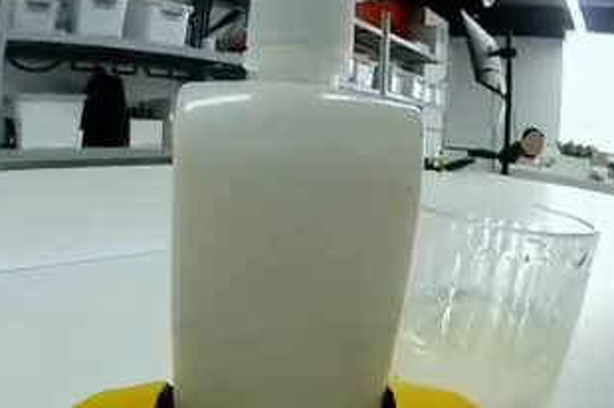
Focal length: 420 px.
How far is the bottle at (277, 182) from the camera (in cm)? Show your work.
Physical span ≈ 5.3 cm
Endpoints: (176, 180), (419, 186)
Apparent span = √((419 - 176)² + (186 - 180)²) = 243 px
Distance = focal length × physical span / apparent span = 420 × 5.3 / 243 = 9.2 cm
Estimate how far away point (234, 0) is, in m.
2.737
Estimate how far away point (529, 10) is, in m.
4.215
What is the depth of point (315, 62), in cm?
9.9
